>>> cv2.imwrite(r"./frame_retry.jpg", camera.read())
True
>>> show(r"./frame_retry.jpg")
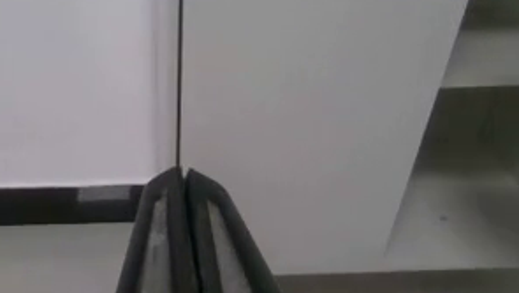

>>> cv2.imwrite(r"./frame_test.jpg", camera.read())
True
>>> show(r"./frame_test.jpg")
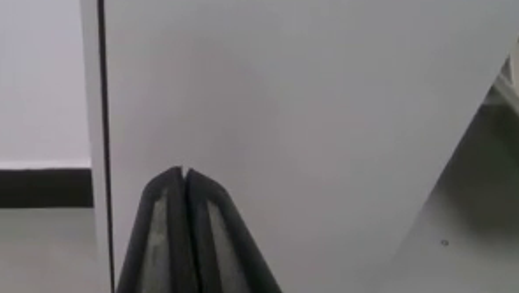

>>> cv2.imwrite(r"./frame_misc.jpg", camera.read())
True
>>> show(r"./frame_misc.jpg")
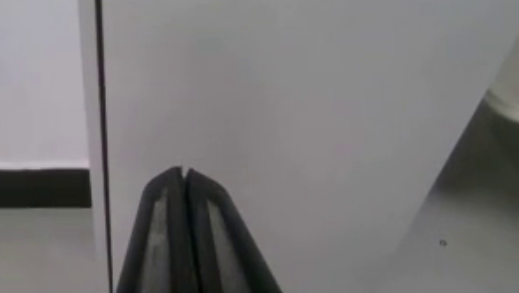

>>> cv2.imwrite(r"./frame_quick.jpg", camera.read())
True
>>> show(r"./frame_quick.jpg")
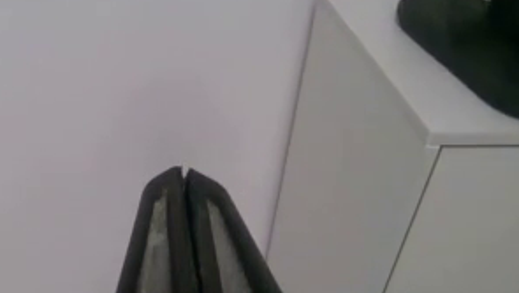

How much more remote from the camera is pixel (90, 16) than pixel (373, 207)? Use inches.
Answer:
Approximately 3.8 inches.
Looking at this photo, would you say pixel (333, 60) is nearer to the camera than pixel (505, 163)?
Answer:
no
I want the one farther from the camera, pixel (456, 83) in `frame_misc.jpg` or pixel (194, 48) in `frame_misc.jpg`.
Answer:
Pixel (456, 83) in `frame_misc.jpg` sits farther back.
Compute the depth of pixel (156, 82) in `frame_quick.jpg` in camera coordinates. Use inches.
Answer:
Close to 20.7 inches.
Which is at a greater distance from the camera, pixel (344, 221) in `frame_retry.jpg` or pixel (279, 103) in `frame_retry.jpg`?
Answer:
Pixel (344, 221) in `frame_retry.jpg`, it's more distant.
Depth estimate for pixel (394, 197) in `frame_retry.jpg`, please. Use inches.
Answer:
21.3 inches.
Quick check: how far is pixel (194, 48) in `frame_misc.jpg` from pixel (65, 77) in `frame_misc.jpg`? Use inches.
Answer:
That's roughly 11.3 inches.
